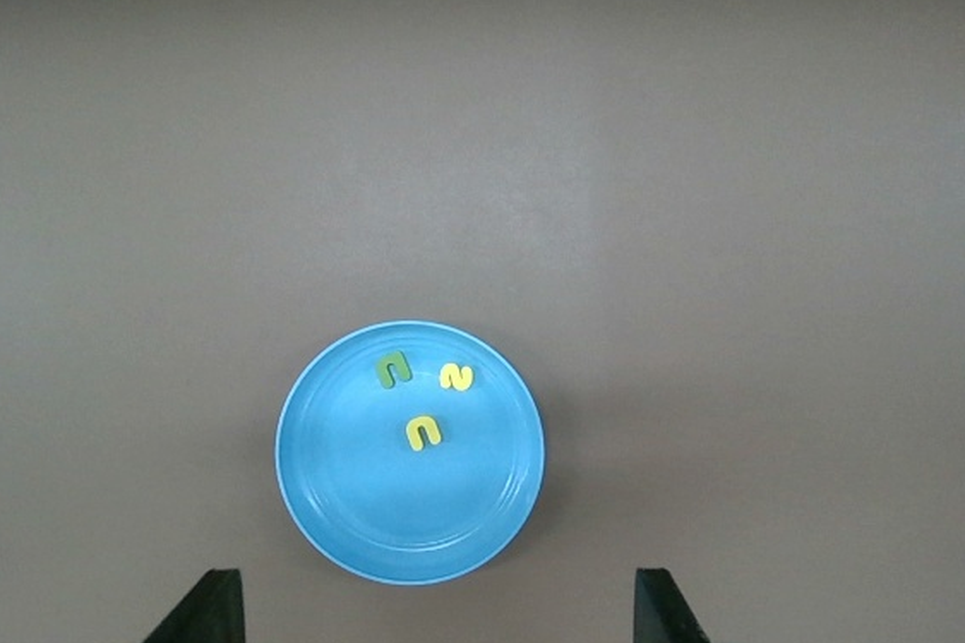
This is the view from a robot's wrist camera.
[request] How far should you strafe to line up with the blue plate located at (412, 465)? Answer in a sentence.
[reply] I need to move sideways to line up with the blue plate located at (412, 465), and the move is 0.045 m to the left.
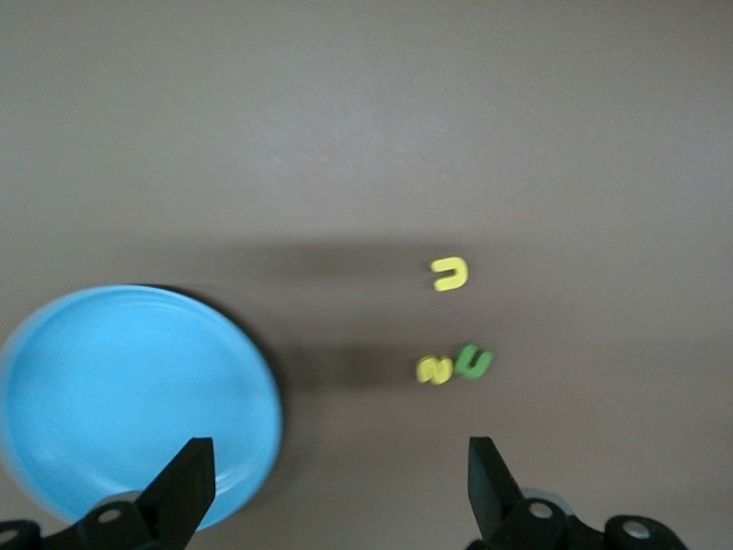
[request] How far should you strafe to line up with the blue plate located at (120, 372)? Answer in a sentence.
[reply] I need to move sideways to line up with the blue plate located at (120, 372), and the move is 0.179 m to the left.
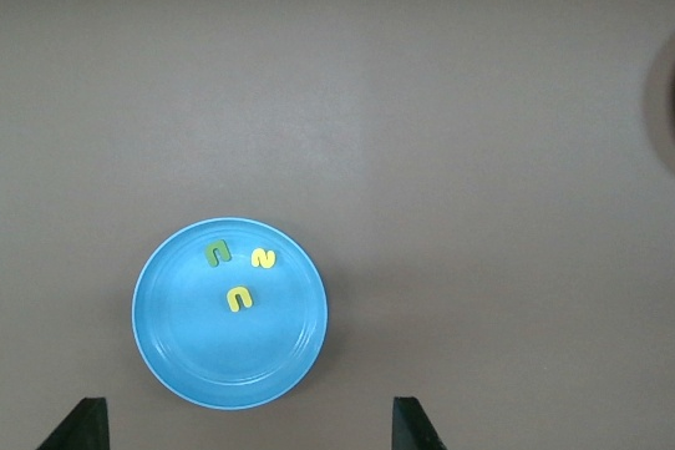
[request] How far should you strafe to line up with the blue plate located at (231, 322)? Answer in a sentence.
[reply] I need to move sideways to line up with the blue plate located at (231, 322), and the move is 0.045 m to the left.
